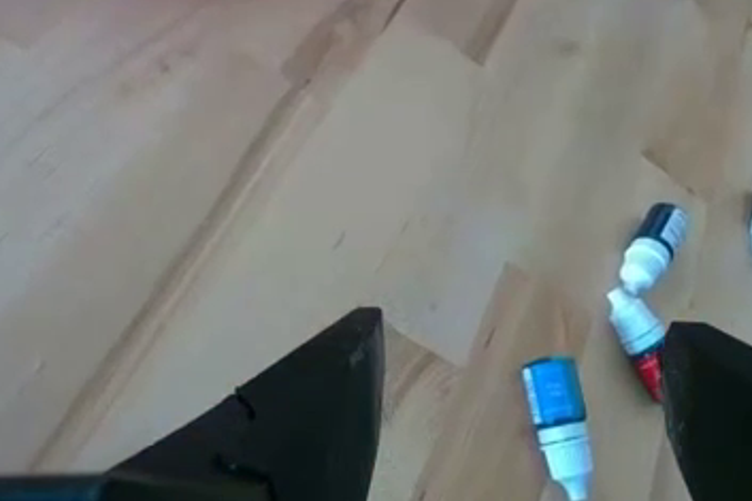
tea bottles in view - no
